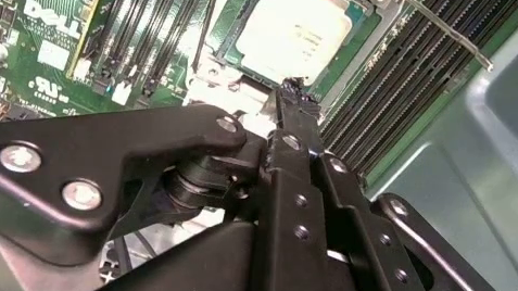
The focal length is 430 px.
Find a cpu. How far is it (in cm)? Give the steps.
Position in the image: (294, 30)
Edges: (255, 8), (332, 57)
Size in pixels = √((332 - 255)² + (57 - 8)²) = 91 px
Physical size ≈ 4.2 cm
Distance = focal length · physical size / size in pixels = 430 · 4.2 / 91 = 19.8 cm
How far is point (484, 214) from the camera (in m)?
0.175
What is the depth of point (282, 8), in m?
0.188
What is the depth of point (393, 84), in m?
0.214
